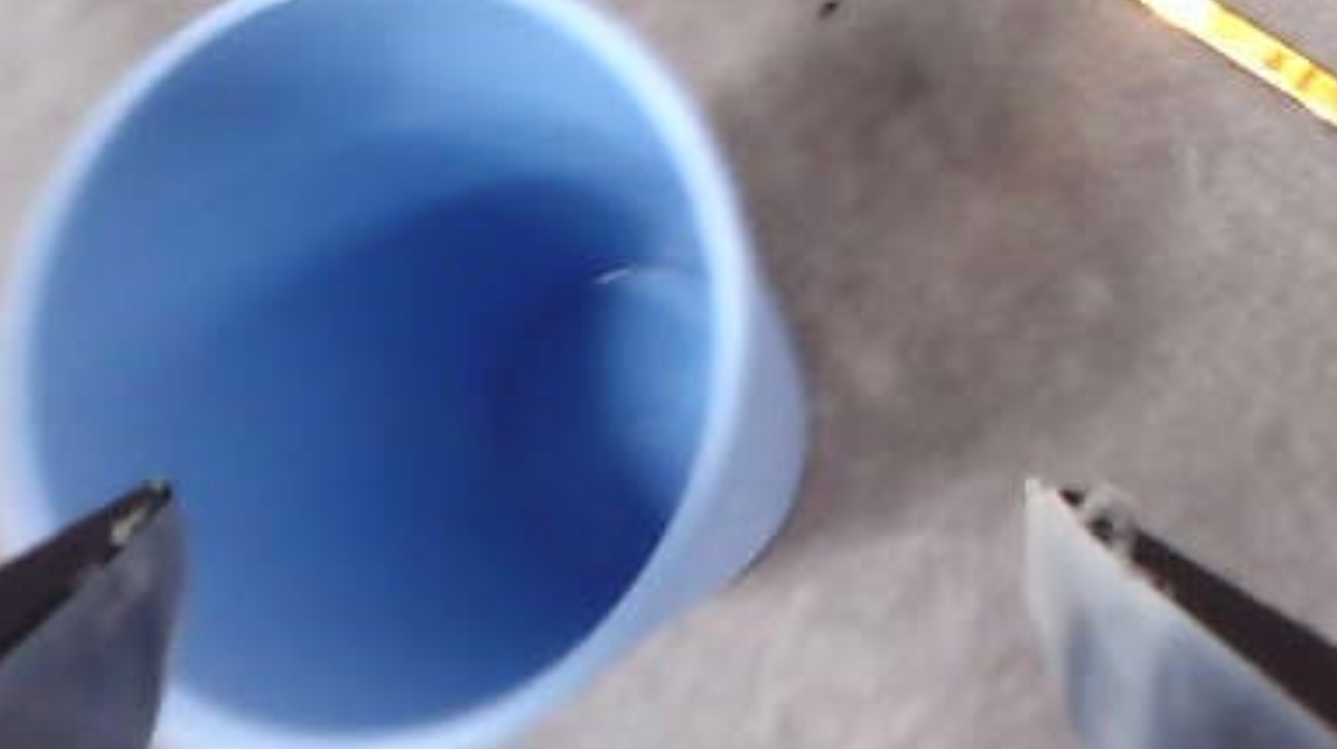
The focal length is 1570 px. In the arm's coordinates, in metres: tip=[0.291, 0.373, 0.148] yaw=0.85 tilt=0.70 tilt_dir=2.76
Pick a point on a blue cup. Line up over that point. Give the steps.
Blue cup: pixel (386, 271)
Spot straight below the gripper: (859, 645)
Error right in the picture ≈ -0.060 m
Error up in the picture ≈ 0.051 m
Picture right, in the arm's axes = (cos(yaw), sin(yaw)) = (cos(0.85), sin(0.85)) = (0.660, 0.751)
Picture up, in the arm's axes = (-sin(yaw), cos(yaw)) = (-0.751, 0.660)
Move = error right × picture right + error up × picture up = -0.060 × (0.660, 0.751) + 0.051 × (-0.751, 0.660) = (-0.078, -0.011) m
Target = tip + move = (0.291, 0.373) + (-0.078, -0.011) = (0.213, 0.362) m
Length of the move = √((-0.078)² + (-0.011)²) = 0.079 m
Lined up before moving (within 0.02 m)? 0.079 ≥ 0.02, so no
